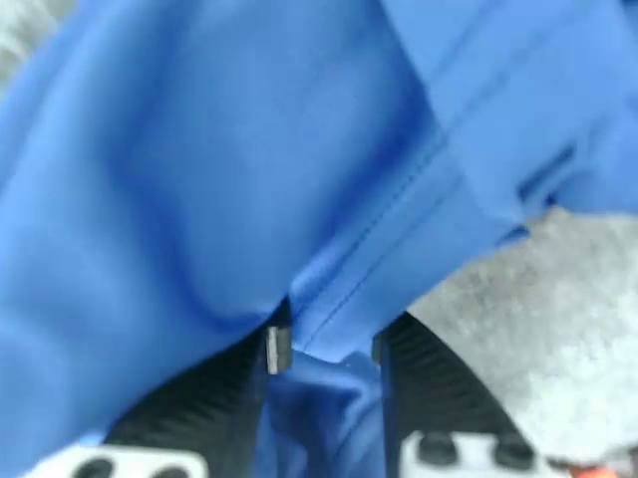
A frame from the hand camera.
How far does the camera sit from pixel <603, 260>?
13.4 cm
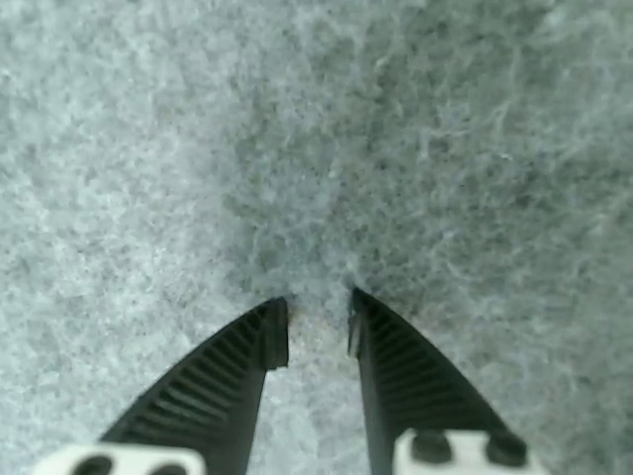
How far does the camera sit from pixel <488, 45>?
12.4 cm
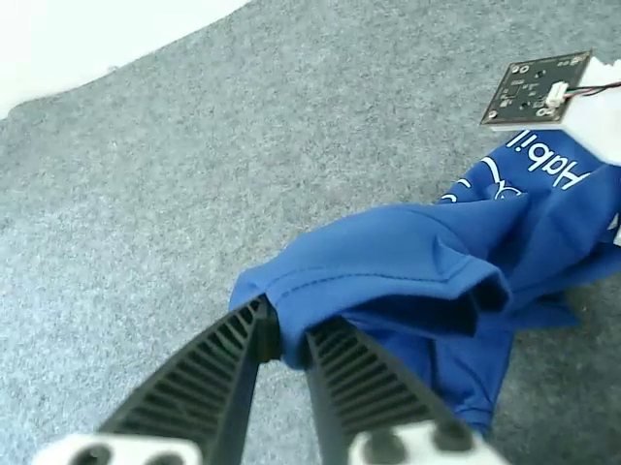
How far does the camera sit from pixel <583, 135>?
18.5 cm
